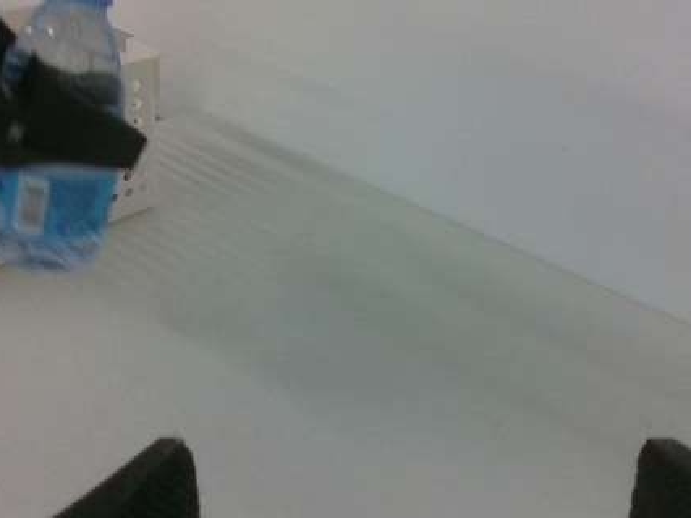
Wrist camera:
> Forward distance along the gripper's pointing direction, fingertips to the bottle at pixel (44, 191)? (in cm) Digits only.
25.7
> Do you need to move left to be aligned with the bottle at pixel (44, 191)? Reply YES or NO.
YES
